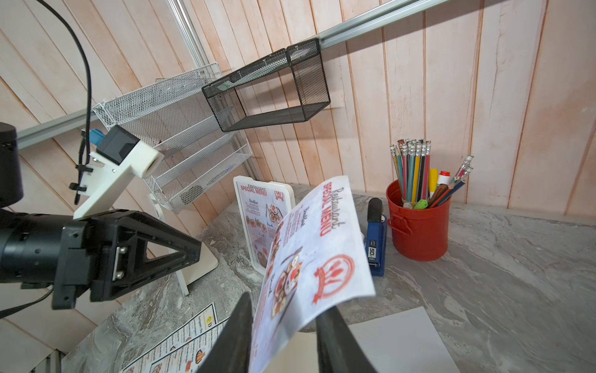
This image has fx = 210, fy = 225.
Q: wrist camera vertical offset from the gripper axis to the pinkish SPECIAL MENU sheet at pixel 322,258
A rough figure will do.
A: up: 2 centimeters
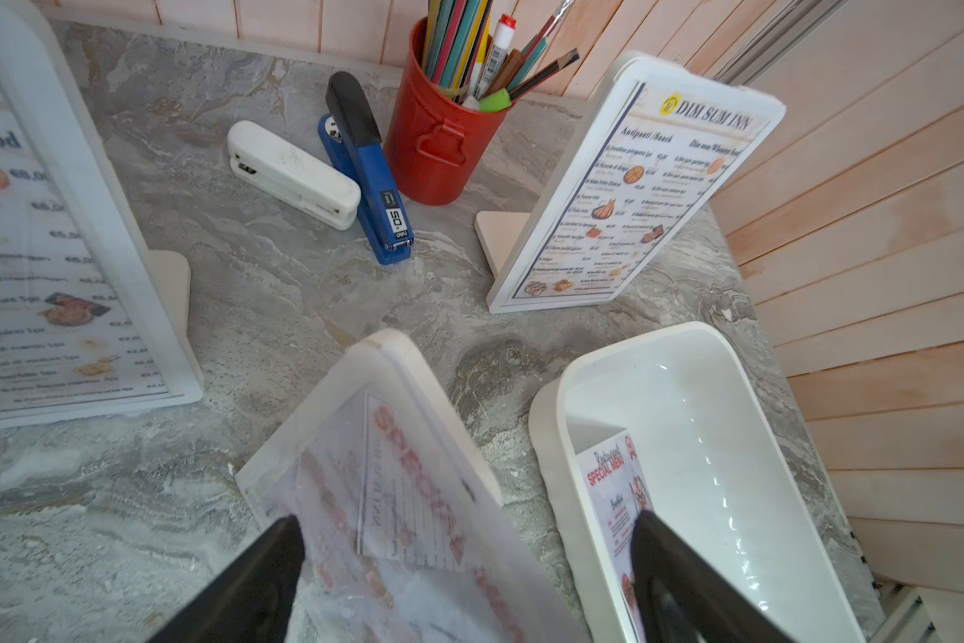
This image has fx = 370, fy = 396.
Q: wrist camera vertical offset from the gripper axis to the white stapler at pixel 294,176
(A) up: 5 centimeters (B) down: 5 centimeters
A: A
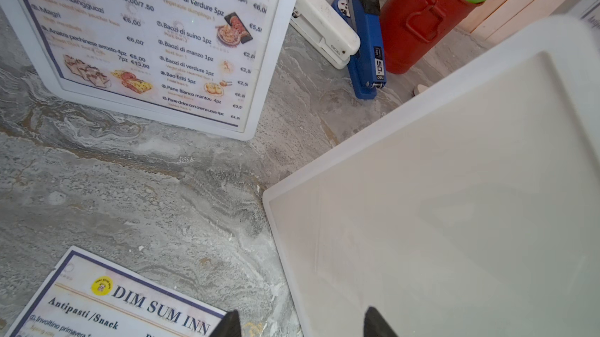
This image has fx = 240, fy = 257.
Q: wrist camera vertical offset from the gripper axis to the blue stapler at pixel 366,60
(A) up: 8 centimeters (B) down: 8 centimeters
A: A
